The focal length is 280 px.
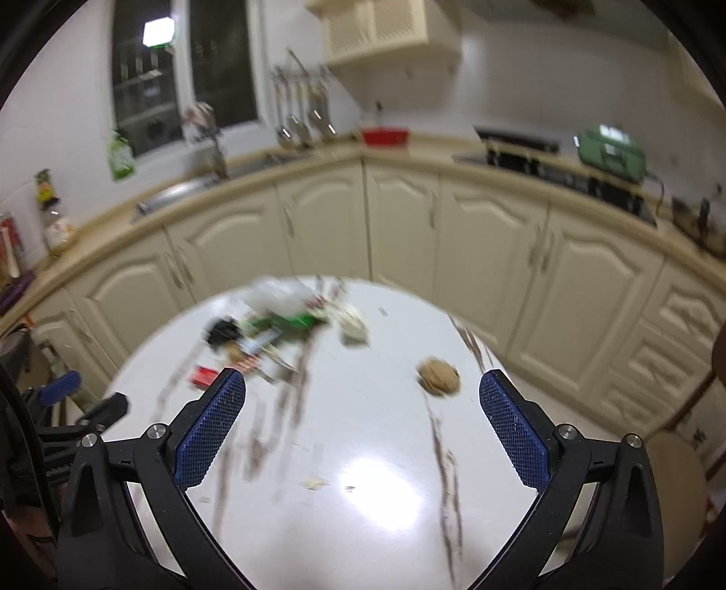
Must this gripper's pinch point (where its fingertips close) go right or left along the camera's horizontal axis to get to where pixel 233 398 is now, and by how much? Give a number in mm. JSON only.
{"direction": "left", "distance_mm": 51}

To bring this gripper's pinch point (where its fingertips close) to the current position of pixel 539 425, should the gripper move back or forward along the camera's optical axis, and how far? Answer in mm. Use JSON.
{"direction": "back", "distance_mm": 62}

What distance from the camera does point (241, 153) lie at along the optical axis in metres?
1.28

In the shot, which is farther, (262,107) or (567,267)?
(262,107)

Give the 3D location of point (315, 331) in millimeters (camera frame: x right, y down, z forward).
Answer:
(-59, 53, 374)

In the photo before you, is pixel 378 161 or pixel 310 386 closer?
pixel 310 386

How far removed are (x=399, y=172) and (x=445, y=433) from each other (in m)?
1.00

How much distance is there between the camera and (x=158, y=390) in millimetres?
291

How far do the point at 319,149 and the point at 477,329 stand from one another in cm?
115.3

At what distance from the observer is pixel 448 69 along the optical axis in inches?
42.71

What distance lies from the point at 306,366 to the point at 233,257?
0.75 metres

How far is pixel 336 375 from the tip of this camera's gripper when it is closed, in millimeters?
195

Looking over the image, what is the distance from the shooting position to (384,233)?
1.27 m

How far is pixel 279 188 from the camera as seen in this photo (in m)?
0.94

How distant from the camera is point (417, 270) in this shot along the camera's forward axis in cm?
122.1

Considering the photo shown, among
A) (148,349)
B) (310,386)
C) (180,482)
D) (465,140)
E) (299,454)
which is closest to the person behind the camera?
(180,482)

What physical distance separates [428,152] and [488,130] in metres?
0.30

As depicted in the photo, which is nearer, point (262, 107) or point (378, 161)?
point (378, 161)

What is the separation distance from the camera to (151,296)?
29.77 inches

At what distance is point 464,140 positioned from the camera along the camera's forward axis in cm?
124.5

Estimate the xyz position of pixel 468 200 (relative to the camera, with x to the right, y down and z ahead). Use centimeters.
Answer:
(37.2, -31.3, 86.5)

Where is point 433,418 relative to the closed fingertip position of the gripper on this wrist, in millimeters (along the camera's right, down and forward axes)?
(73, 90, 125)

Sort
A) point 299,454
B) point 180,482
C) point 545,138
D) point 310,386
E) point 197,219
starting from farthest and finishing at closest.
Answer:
point 545,138, point 197,219, point 310,386, point 299,454, point 180,482

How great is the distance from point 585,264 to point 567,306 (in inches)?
6.43

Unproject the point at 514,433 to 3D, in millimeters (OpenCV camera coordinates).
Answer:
(52, 47, 75)

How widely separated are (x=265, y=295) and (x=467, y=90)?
145.7cm

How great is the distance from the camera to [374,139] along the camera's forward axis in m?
1.23
